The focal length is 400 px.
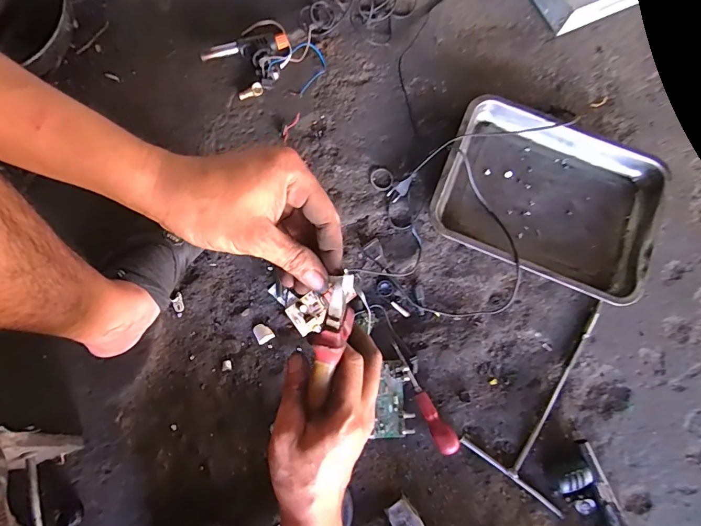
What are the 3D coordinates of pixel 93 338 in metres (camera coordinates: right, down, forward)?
(-0.311, 0.091, 0.487)

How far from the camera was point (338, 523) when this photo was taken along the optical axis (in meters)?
0.34

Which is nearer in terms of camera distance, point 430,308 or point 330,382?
point 330,382

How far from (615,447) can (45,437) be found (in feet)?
2.62

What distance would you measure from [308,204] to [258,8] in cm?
62.8

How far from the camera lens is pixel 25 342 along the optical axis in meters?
0.67

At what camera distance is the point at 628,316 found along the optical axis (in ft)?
2.14

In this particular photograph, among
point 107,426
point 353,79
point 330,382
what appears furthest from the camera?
point 353,79

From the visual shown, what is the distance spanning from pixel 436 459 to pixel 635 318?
1.287 feet

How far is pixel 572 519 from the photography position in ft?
1.91

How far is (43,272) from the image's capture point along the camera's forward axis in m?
0.31

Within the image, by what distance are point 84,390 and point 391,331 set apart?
47.3 centimetres

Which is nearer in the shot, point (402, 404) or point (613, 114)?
point (402, 404)

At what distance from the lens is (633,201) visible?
680mm

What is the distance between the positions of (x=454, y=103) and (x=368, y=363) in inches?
21.86

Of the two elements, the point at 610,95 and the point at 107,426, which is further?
the point at 610,95

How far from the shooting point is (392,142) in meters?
0.70

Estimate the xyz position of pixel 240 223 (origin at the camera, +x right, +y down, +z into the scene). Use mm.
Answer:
(-72, -26, 266)

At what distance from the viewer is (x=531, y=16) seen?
0.76 metres

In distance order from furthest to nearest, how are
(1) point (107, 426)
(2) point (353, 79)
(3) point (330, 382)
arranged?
1. (2) point (353, 79)
2. (1) point (107, 426)
3. (3) point (330, 382)

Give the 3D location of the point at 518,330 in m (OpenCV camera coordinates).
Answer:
(0.271, 0.109, 0.647)

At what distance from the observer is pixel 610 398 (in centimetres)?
62.5

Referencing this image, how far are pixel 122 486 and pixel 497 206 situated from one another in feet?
2.34
